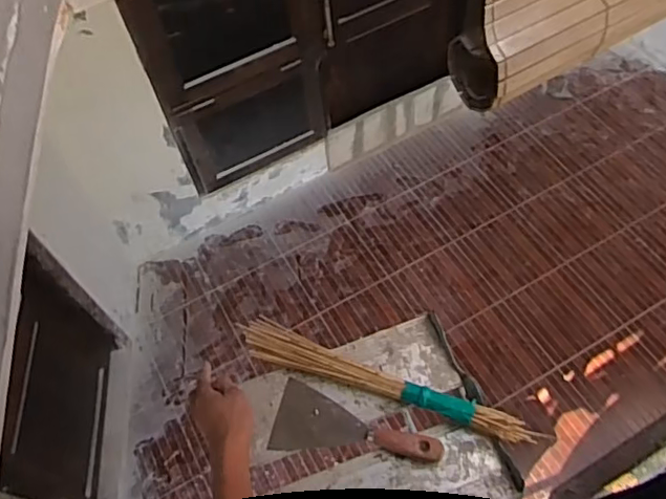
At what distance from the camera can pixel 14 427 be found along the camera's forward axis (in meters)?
2.222

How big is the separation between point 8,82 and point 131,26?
7.499 ft

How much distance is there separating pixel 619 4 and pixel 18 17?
81.7cm

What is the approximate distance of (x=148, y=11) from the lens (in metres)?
2.318

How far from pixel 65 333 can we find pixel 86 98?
1.009 metres

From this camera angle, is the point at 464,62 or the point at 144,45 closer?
the point at 464,62

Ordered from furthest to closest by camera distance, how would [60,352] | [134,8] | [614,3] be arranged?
[60,352]
[134,8]
[614,3]

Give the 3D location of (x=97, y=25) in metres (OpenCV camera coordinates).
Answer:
(-0.882, -0.836, 2.224)

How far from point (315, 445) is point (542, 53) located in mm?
602

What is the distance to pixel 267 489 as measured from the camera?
2.256 feet

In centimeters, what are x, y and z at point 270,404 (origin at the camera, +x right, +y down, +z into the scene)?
(-7.9, 19.5, 74.8)

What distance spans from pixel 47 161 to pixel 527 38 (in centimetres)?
231.4

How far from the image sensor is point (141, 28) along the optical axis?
7.770ft

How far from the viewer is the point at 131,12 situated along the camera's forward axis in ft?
7.507

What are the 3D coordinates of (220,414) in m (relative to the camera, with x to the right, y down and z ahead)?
(-0.131, 0.193, 0.693)

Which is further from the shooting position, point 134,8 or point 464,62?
point 134,8

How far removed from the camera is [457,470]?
2.319ft

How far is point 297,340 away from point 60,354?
2.141 metres

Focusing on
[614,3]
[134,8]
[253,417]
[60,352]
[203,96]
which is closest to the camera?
[253,417]

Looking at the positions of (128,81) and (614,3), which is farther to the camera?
(128,81)

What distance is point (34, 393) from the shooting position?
2351 mm

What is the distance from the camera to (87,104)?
97.25 inches

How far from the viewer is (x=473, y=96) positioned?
2.915ft
